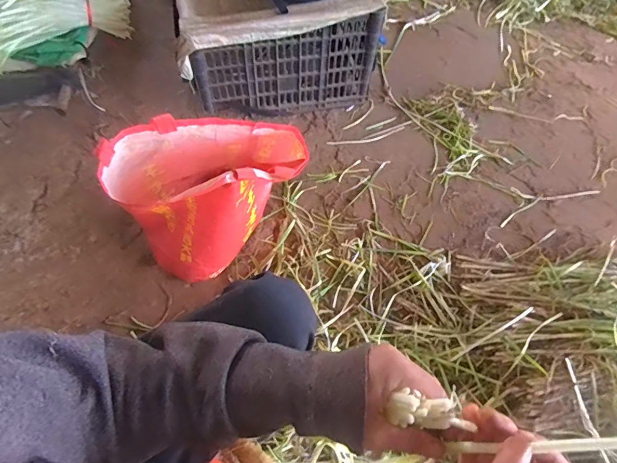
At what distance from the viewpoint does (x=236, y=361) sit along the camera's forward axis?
33.5cm

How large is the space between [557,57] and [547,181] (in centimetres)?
61.0

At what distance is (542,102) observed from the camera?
1308mm

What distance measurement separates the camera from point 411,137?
119.3 centimetres

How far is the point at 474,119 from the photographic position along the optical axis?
4.073 ft

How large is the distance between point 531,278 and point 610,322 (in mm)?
174

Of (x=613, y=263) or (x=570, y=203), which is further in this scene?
(x=570, y=203)

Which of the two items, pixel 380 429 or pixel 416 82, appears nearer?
pixel 380 429

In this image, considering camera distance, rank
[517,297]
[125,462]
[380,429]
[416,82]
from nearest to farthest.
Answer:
1. [380,429]
2. [125,462]
3. [517,297]
4. [416,82]

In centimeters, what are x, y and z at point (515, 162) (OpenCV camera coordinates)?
(59.5, -19.7, 116.3)

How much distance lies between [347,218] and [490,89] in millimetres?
729

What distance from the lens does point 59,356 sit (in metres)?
0.329

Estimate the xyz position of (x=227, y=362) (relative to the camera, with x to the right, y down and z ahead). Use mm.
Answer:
(-66, 107, 329)

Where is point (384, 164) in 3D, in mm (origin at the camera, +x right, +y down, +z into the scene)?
(211, -184, 1129)

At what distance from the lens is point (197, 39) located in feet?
3.104

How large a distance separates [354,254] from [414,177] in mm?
306

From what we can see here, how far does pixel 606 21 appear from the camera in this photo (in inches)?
62.12

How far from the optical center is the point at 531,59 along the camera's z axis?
4.671ft

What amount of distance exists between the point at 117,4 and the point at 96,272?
27.63 inches

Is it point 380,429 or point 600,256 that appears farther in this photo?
point 600,256

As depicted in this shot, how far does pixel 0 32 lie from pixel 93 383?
1.023 meters

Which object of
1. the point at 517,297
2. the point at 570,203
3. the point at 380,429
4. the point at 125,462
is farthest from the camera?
the point at 570,203

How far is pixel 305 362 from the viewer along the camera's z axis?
0.326m
